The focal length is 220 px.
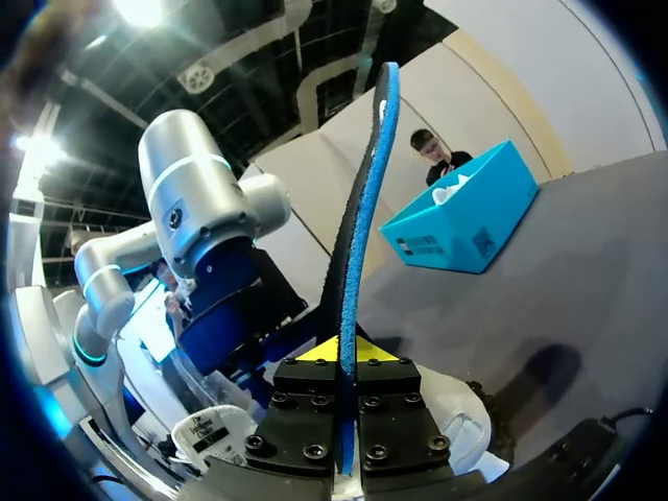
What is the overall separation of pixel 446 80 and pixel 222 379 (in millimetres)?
3745

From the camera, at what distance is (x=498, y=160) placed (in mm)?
338

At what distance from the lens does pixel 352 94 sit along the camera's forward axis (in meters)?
4.59

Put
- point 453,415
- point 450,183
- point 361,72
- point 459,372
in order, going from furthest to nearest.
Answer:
point 361,72
point 450,183
point 459,372
point 453,415

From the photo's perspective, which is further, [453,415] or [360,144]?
[360,144]

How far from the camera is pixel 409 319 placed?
0.39 m

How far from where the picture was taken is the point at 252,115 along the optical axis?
3.79 metres

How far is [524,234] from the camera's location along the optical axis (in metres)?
0.31

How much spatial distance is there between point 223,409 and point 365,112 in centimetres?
215.2

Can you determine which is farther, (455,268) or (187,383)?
(187,383)

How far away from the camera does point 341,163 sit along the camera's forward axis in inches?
71.01

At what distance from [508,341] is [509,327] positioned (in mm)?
23

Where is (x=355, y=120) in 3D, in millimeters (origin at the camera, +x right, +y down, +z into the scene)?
(64, -1243, 1730)

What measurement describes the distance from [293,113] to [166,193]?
5569mm

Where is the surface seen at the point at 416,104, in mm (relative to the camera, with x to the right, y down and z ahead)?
(630, -1396, 1597)

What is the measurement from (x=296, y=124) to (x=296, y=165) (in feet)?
13.78

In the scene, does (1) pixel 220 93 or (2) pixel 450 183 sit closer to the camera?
(2) pixel 450 183

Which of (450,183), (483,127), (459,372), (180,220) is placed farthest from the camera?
(483,127)

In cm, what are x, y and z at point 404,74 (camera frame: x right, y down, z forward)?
(52.7, -171.4, 148.9)

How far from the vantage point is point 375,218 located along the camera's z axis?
5.950 ft

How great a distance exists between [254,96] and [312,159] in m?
3.41

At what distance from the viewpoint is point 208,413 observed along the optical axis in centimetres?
10.9

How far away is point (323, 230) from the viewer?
5.415 ft
